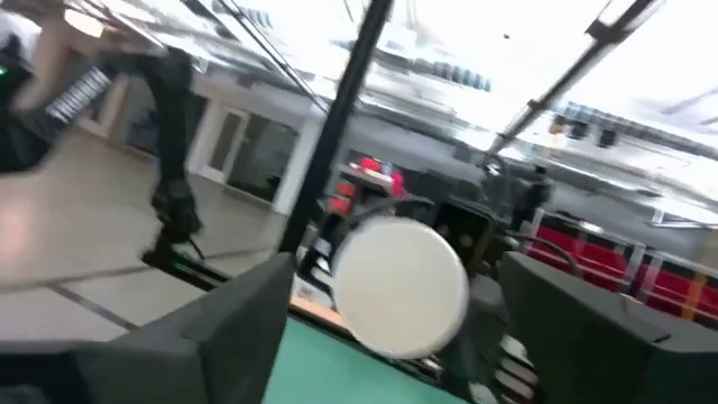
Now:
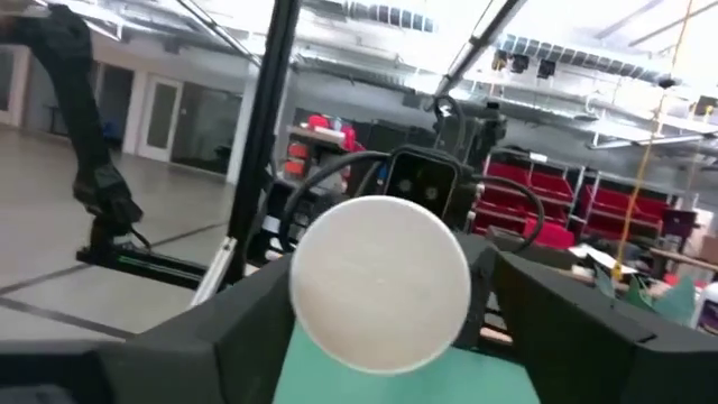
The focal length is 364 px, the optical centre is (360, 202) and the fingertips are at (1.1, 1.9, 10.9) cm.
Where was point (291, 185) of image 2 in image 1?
[342, 216]
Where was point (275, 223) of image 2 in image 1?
[325, 246]
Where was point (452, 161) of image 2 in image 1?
[490, 214]
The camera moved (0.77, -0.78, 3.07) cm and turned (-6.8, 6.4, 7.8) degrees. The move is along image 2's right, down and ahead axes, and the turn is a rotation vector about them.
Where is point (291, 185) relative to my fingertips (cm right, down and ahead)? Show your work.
Match in image 1: (342, 216)
Lens distortion: small
Without the rotation = (342, 216) rotated by (6.8, -6.4, -7.8) degrees = (300, 178)
Shift in x = 300 - 291 = 9 px, too small to triangulate
Depth ≈ 24.4 cm
Right of the camera = (x - centre x) · depth / focal length = (291 - 360) · 24.4 / 364 = -4.6 cm
Down from the camera = (y - centre y) · depth / focal length = (185 - 202) · 24.4 / 364 = -1.1 cm
From the fingertips = (right, down, depth) - fingertips = (-4.6, -1.1, 24.4) - (1.1, 1.9, 10.9) = (-5.7, -3.0, 13.5) cm
Between the fingers? no
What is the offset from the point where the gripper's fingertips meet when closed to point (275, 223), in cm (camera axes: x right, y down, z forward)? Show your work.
Match in image 1: (325, 246)
Lens distortion: small
Without the rotation = (325, 246) rotated by (6.8, -6.4, -7.8) degrees = (287, 210)
Shift in y = 210 - 223 = -13 px
Pixels from centre = 210 - 202 = 8 px
Depth = (focal length · move down - pixels from centre · move ahead) / shift = (364 · (-0.78) - 8 · 3.07) / (-13) = (-283.92 - 24.56) / (-13) = -308.48 / (-13) = 23.7 cm
Right of the camera = (x - centre x) · depth / focal length = (275 - 360) · 23.7 / 364 = -5.5 cm
Down from the camera = (y - centre y) · depth / focal length = (223 - 202) · 23.7 / 364 = 1.4 cm
From the fingertips = (right, down, depth) - fingertips = (-5.5, 1.4, 23.7) - (1.1, 1.9, 10.9) = (-6.6, -0.5, 12.8) cm
Between the fingers? no
